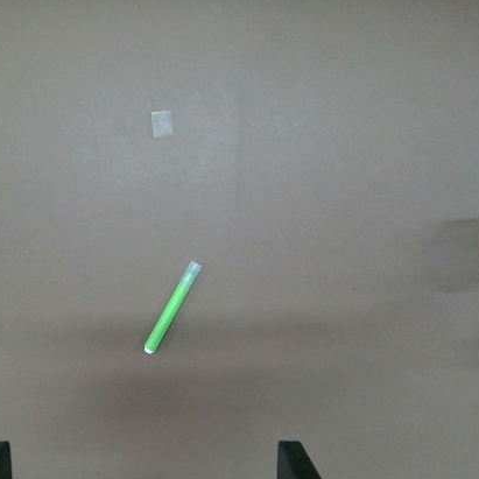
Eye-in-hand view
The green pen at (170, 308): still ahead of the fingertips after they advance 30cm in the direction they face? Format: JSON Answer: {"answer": true}
